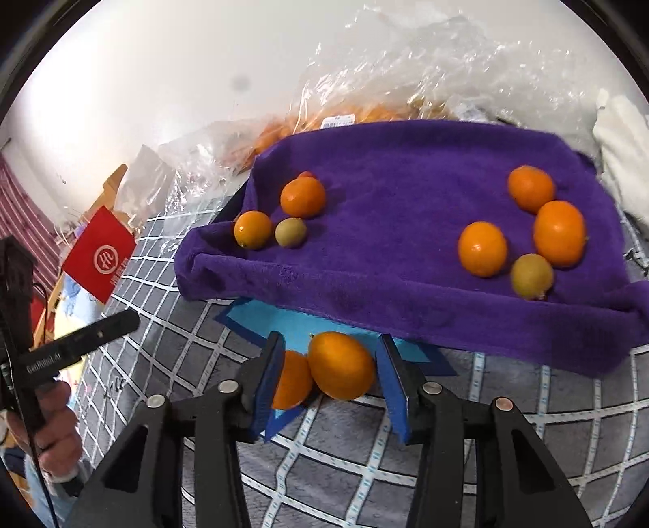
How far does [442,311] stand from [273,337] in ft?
0.258

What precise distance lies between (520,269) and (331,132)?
0.804ft

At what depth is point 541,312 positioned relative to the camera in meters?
0.081

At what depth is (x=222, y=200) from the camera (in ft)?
0.989

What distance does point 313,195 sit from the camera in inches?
7.99

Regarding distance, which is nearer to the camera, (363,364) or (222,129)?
(363,364)

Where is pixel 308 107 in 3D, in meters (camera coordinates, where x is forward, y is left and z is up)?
(0.309, 0.032, 0.252)

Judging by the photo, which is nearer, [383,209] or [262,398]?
[262,398]

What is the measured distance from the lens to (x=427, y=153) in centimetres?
22.2

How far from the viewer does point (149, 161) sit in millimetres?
411

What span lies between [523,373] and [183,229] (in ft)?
1.292

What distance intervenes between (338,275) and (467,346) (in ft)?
0.257

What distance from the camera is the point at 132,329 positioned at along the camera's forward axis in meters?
0.149

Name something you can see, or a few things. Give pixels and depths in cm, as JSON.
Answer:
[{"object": "purple towel", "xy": [406, 195], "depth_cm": 19.6}]

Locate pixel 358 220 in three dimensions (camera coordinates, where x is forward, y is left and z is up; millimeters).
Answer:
(195, -23, 45)

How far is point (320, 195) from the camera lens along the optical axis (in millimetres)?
207

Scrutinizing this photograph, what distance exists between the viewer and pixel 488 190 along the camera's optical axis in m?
0.169

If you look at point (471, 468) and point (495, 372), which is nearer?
point (471, 468)
